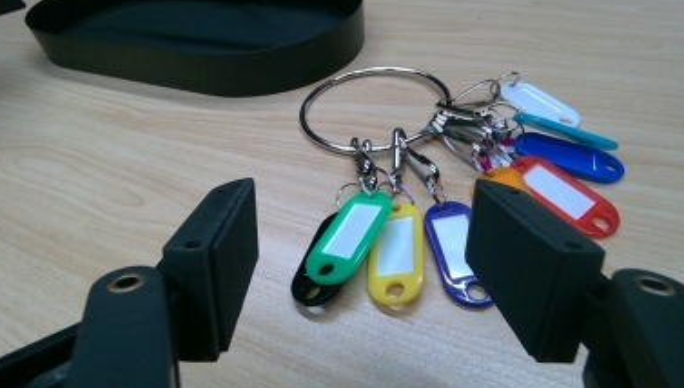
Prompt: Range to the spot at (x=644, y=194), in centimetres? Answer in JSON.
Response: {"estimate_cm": 17.3}

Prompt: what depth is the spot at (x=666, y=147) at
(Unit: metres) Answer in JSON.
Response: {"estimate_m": 0.192}

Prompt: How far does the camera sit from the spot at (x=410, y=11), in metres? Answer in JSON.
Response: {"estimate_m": 0.329}

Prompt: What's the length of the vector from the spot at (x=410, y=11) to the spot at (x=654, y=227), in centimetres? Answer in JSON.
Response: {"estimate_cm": 24.5}

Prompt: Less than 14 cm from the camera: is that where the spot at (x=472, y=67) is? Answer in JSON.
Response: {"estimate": false}

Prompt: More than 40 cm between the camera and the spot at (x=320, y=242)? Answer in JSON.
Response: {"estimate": false}

